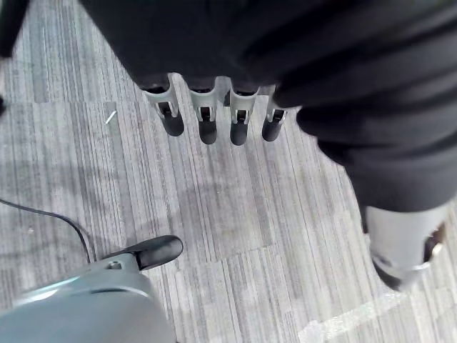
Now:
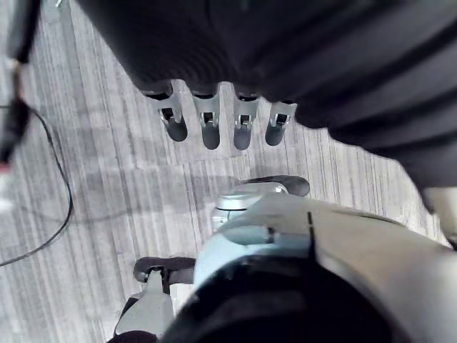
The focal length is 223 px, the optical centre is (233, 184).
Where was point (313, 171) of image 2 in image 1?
[324, 255]
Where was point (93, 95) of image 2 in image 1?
[119, 196]
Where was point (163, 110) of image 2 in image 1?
on the gripper
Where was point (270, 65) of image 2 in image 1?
on the gripper
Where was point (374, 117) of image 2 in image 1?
on the gripper
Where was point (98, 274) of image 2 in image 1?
out of view
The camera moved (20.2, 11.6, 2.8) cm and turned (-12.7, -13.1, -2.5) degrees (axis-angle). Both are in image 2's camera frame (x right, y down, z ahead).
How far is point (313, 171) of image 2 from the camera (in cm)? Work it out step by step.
Match in image 1: (324, 255)
Lens distortion: small
Without the rotation = (324, 255) rotated by (12.7, 13.1, 2.5) degrees = (382, 214)
Parallax in x = 382 - 313 = 69 px
Pixels from centre = 382 - 233 = 149 px
Depth = (focal length * move right - pixels from centre * move ahead) / parallax = (223 * 20.2 - 149 * 2.8) / 69 = (4504.6 - 417.2) / 69 = 4087.4 / 69 = 59.2 cm
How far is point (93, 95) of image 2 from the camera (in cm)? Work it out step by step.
Match in image 1: (119, 196)
Lens distortion: small
Without the rotation = (119, 196) rotated by (12.7, 13.1, 2.5) degrees = (177, 143)
Parallax in x = 177 - 93 = 84 px
Pixels from centre = 177 - 233 = -56 px
Depth = (focal length * move right - pixels from centre * move ahead) / parallax = (223 * 20.2 - (-56) * 2.8) / 84 = (4504.6 - (-156.8)) / 84 = 4661.4 / 84 = 55.5 cm
